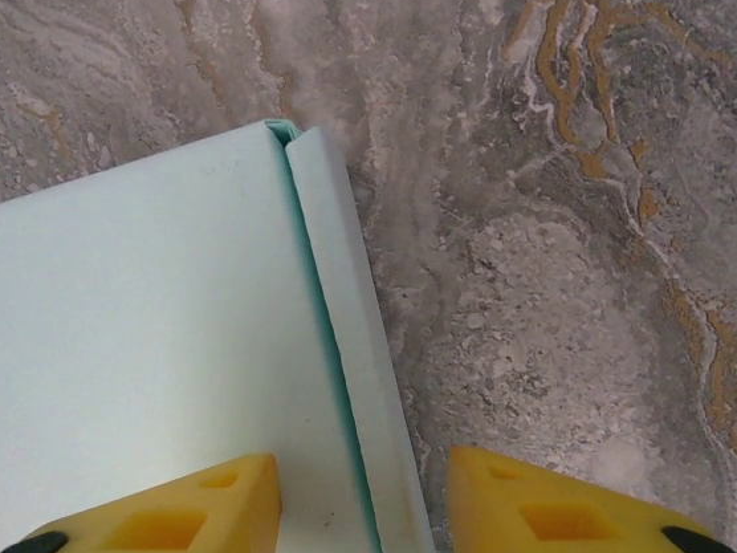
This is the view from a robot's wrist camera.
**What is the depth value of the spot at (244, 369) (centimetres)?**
9.2 centimetres

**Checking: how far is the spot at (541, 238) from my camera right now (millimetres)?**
123 millimetres

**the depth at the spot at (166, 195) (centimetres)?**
9.2 centimetres

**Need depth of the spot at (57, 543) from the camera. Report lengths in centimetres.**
6.2 centimetres

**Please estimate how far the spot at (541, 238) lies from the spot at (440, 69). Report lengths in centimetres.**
4.7 centimetres

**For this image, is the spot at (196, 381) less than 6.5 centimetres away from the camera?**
No

